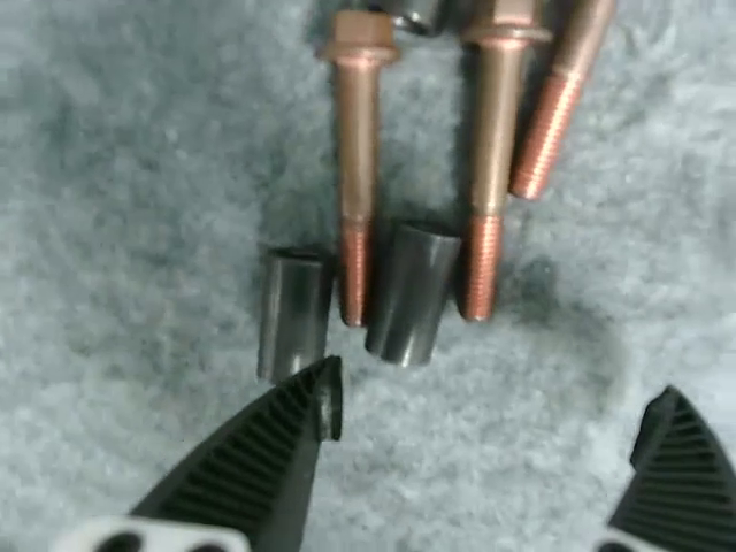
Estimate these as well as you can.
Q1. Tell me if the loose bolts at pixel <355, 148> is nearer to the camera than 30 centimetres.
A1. Yes.

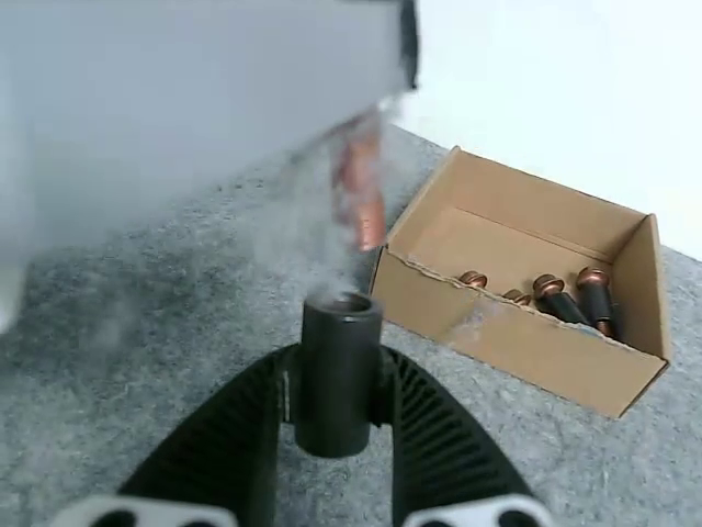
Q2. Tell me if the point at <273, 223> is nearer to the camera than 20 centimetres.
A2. No.

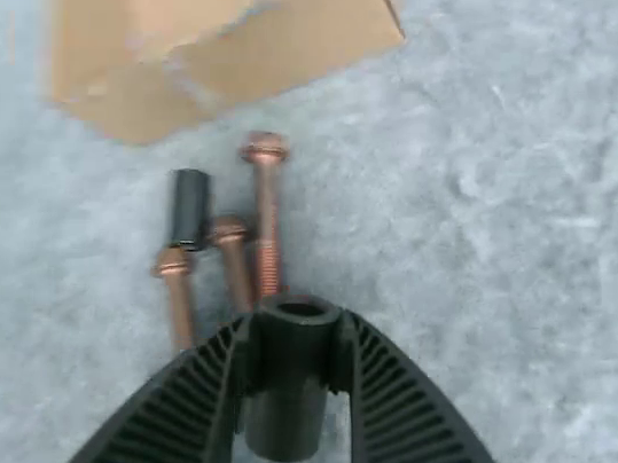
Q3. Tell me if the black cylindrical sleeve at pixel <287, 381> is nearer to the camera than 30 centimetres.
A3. Yes.

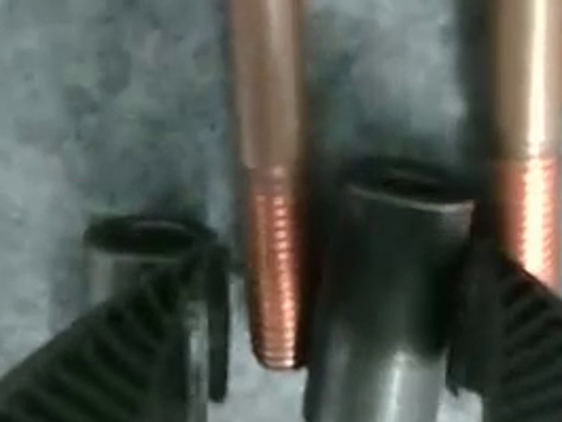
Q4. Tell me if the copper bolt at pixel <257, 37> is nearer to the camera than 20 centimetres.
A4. Yes.

